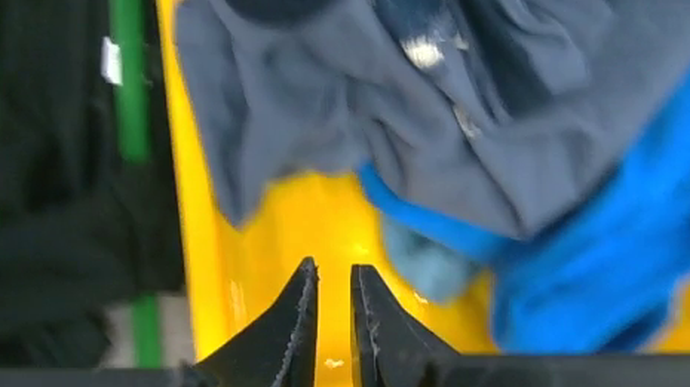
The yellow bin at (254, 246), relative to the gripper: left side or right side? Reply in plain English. In this image, the yellow bin at (254, 246) sits on the gripper's left.
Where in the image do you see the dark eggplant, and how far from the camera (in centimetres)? I don't see the dark eggplant anywhere in the frame.
